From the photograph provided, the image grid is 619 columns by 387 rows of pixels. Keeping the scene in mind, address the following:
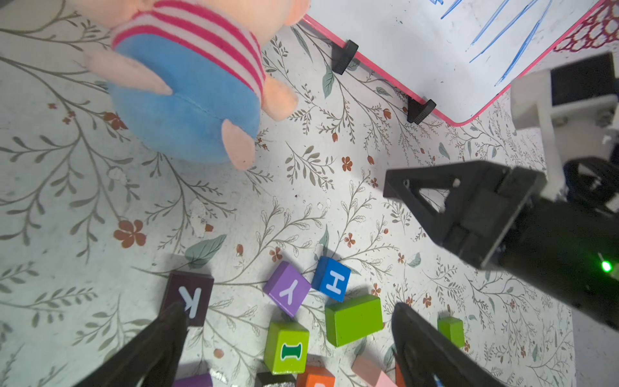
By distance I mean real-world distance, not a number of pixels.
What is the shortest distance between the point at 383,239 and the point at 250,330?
16.6cm

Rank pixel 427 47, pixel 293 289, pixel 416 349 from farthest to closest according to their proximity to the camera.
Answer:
pixel 427 47 → pixel 293 289 → pixel 416 349

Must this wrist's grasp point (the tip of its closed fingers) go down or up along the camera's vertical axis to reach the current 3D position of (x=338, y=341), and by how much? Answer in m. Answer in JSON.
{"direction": "down", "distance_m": 0.072}

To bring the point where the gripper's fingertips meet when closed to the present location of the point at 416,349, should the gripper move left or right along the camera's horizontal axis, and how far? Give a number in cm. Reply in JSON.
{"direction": "right", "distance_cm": 4.5}

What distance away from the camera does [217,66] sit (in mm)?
114

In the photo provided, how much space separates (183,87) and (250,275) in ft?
0.437

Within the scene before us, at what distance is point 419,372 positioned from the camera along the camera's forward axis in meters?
0.080

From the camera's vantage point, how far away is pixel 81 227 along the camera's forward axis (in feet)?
0.426

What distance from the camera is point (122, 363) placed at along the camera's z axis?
0.063m

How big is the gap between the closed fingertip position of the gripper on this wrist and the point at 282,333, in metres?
0.084

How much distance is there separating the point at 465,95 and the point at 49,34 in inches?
16.59

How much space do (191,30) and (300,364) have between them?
0.710 ft

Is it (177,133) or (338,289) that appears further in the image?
(338,289)

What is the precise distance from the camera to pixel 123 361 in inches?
2.52

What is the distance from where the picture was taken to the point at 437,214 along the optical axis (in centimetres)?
17.5

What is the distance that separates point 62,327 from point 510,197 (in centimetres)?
26.8

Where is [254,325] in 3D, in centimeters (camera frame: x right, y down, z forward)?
(-3.2, 9.9, 17.2)

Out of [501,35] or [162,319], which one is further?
[501,35]

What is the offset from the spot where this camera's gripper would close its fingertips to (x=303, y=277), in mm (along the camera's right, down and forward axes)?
(7, 17, 88)

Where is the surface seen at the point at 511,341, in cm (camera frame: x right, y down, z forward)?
(34.2, 22.1, 34.1)

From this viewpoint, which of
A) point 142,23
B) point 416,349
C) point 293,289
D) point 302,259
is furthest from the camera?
point 302,259

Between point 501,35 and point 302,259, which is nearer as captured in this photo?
point 302,259

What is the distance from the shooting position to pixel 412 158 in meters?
0.296

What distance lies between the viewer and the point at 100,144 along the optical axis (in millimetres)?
141

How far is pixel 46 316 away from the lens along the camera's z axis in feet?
0.386

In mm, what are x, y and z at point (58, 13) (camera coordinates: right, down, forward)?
(-156, -111, 143)

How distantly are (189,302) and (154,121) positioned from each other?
4.21 inches
